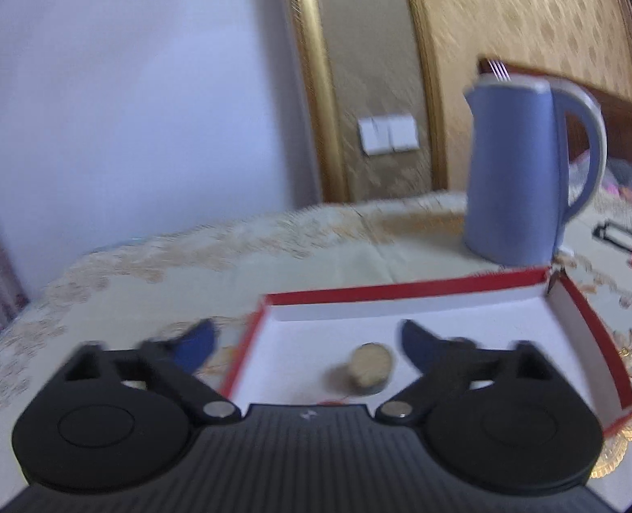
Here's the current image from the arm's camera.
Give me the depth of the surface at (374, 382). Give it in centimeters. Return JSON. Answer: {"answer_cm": 20}
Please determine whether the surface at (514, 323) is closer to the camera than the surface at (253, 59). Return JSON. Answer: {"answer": true}
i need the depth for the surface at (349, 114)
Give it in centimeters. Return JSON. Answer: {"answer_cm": 75}
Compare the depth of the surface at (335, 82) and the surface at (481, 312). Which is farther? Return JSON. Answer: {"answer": "surface at (335, 82)"}
